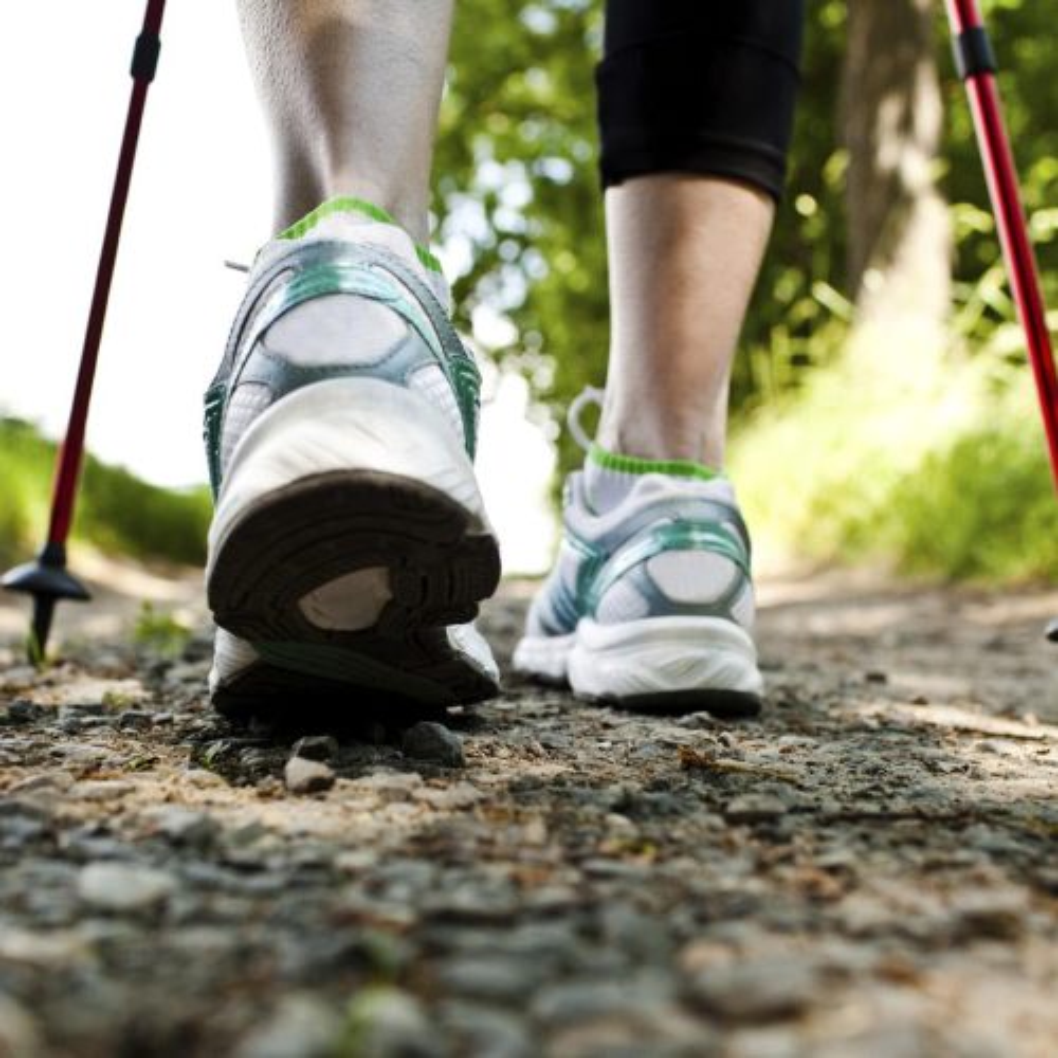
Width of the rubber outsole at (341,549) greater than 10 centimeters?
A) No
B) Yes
A
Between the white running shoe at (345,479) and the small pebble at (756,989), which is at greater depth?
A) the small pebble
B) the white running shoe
B
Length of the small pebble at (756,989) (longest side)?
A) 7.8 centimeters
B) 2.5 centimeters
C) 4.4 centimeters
B
